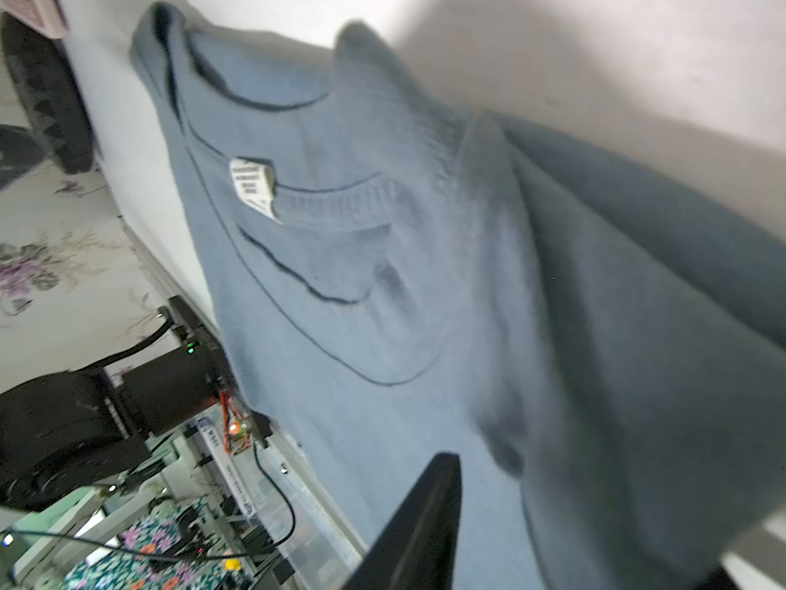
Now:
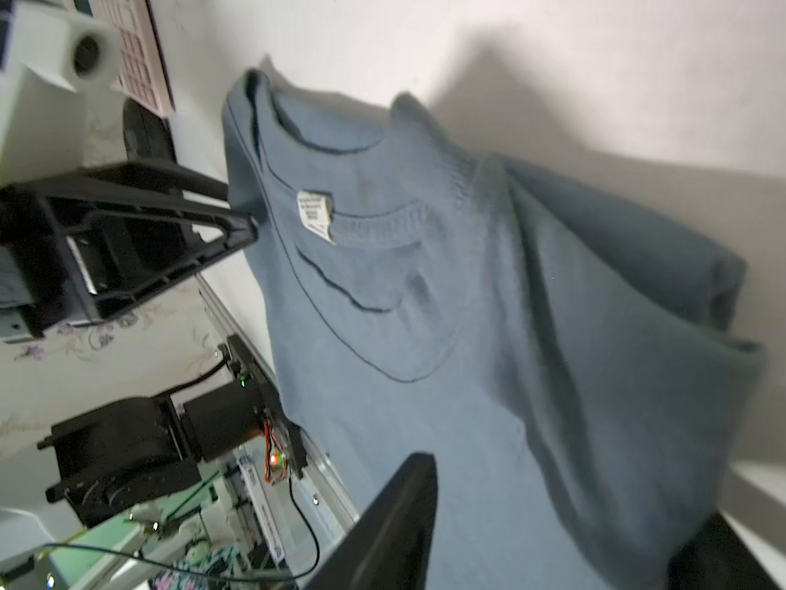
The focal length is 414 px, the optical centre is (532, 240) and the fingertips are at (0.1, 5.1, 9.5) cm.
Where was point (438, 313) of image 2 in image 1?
[417, 313]
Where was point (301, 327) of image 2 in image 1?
[252, 312]
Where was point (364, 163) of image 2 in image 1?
[309, 123]
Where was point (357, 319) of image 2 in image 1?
[317, 309]
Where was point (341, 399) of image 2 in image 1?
[307, 392]
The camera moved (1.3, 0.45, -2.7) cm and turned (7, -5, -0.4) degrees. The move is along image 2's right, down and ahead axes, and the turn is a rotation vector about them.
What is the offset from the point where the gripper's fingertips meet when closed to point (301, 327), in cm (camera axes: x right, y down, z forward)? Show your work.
Match in image 1: (252, 312)
Lens distortion: small, but non-square pixels can throw off triangulation
Depth ≈ 22.8 cm
Right of the camera ≈ -12.8 cm
Down from the camera ≈ 4.5 cm
From the fingertips = (right, down, depth) − fingertips = (-12.8, 4.5, 22.8) − (0.1, 5.1, 9.5) = (-12.9, -0.6, 13.3) cm
Between the fingers? no
